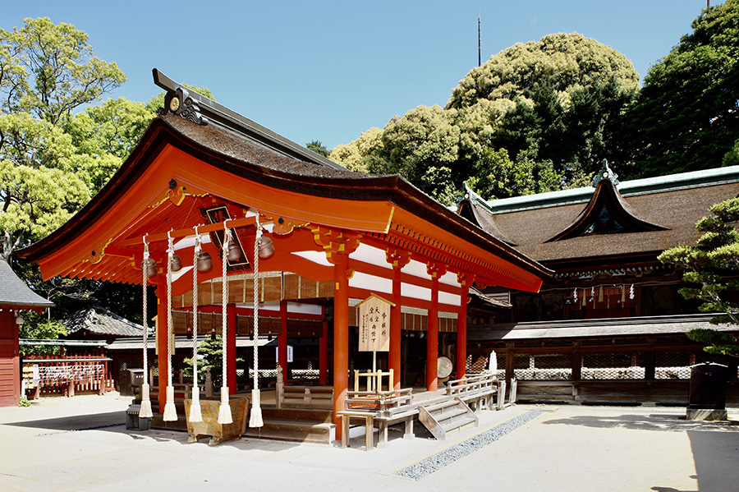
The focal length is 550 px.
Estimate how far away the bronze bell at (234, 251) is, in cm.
994.5
